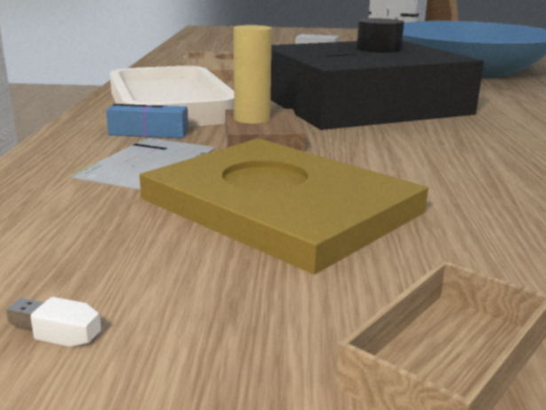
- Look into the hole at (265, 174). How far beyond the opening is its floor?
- About 0.4 centimetres.
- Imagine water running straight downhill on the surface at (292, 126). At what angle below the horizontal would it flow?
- About 0 deg.
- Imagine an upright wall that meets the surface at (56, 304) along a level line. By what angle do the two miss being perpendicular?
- About 0 deg.
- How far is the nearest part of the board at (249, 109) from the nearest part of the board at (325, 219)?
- About 1.4 centimetres.
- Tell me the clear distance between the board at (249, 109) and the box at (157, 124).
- About 2.7 centimetres.
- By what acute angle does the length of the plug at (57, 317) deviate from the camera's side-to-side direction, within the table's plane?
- About 16 deg.
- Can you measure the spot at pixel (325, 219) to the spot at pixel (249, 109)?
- About 16.7 centimetres.
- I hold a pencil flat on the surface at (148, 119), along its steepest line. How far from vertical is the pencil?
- About 0 deg.
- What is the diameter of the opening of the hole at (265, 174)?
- About 4.6 centimetres.
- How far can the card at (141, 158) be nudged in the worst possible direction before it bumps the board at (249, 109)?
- About 0.9 centimetres.
